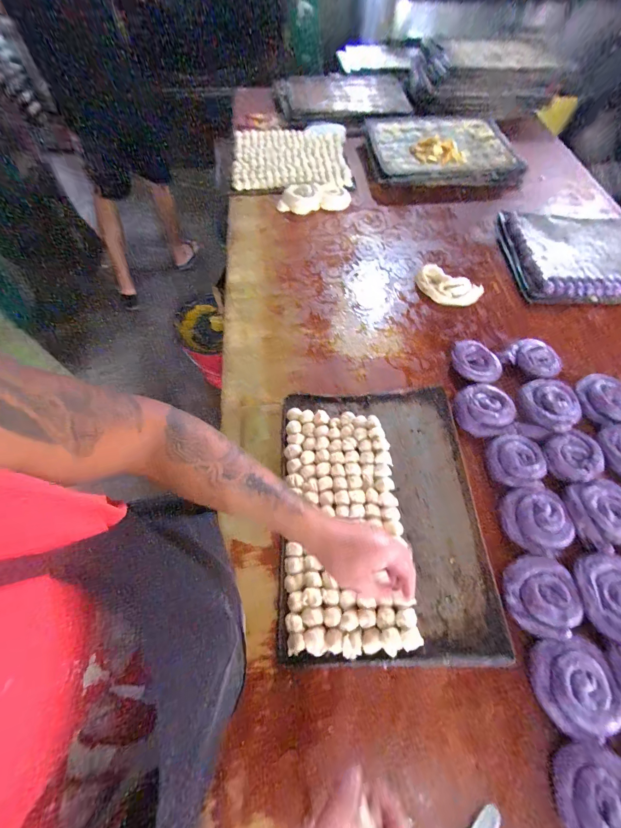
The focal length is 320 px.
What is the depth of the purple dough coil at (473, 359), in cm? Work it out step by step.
Edges: (450, 362), (501, 362)
Real size ≈ 11.0 cm
Size in pixels = 501 - 450 = 51 px
Depth = focal length · real size / size in pixels = 320 · 11.0 / 51 = 69.0 cm
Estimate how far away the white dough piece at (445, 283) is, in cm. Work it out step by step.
Edges: (416, 275), (477, 301)
Real size ≈ 16.9 cm
Size in pixels = √((477 - 416)² + (301 - 275)²) = 66 px
Depth = focal length · real size / size in pixels = 320 · 16.9 / 66 = 81.9 cm
